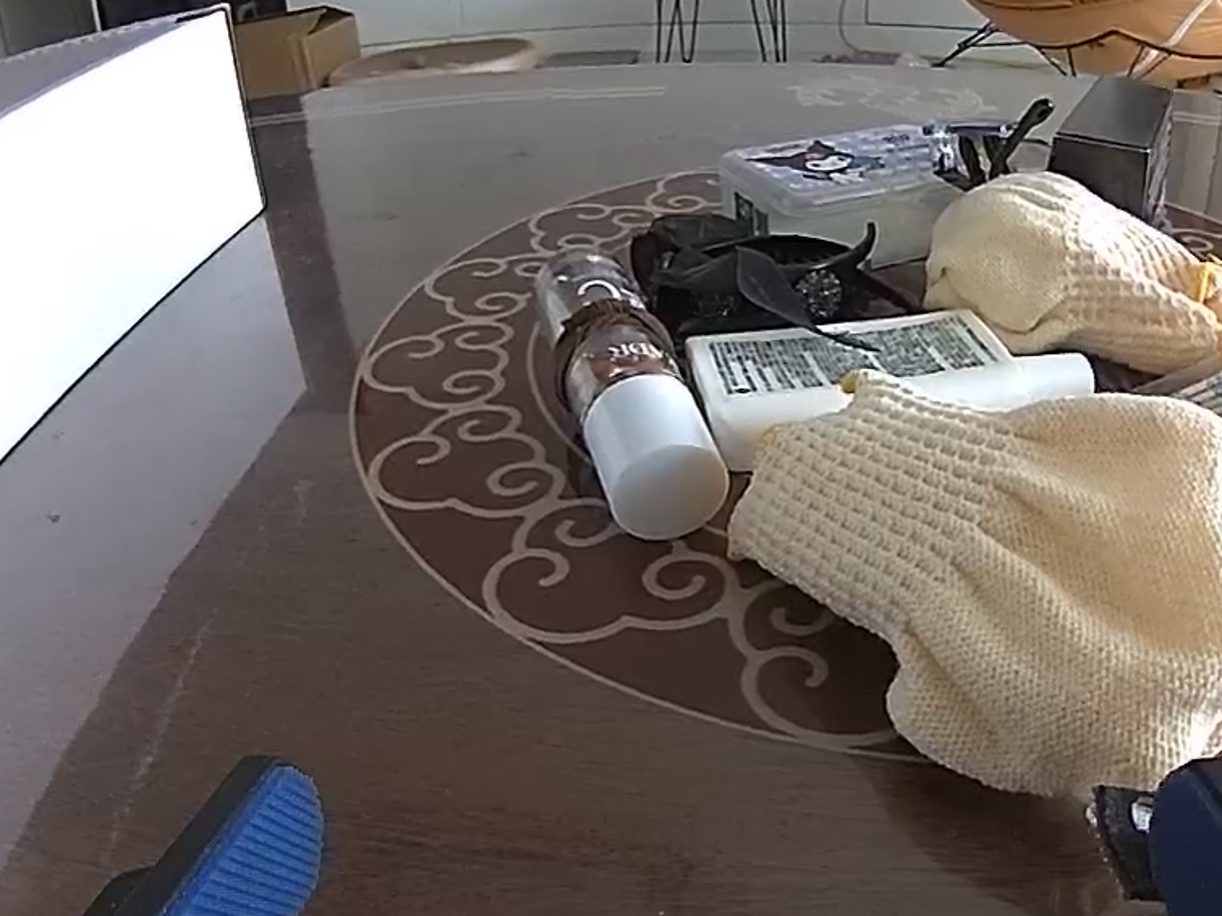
(1) To put the black box at x=1115, y=135 at the white cap at x=656, y=457, which way in the frame must it move? Answer with up or down.
Solution: Down.
(2) If the robot picked up the black box at x=1115, y=135, would it need to carry it left or right to reach the white cap at x=656, y=457?
Solution: Left.
(3) In terms of width, is the white cap at x=656, y=457 larger than 13 millimeters? True or false?
Solution: True.
